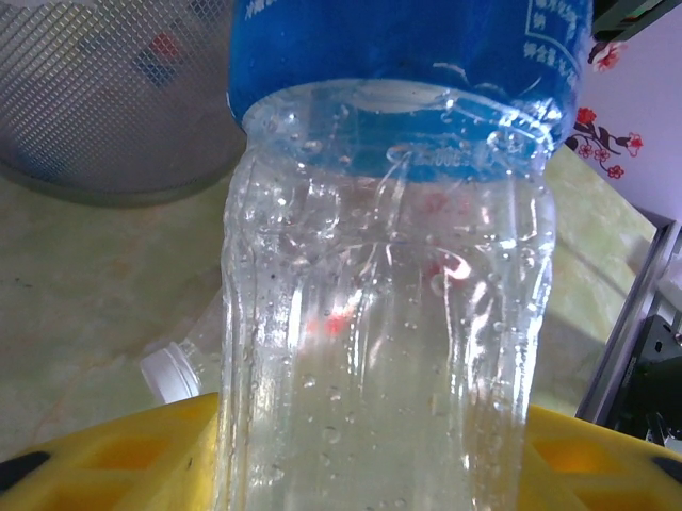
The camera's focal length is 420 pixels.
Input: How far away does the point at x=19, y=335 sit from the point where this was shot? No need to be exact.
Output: 23 cm
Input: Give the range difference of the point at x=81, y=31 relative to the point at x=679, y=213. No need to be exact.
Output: -41 cm
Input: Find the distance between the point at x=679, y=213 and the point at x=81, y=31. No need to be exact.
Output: 71 cm
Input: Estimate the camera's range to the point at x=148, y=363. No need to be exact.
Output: 21 cm
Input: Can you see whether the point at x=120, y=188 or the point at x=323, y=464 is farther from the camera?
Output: the point at x=120, y=188
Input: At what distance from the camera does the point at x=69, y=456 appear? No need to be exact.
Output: 6 cm
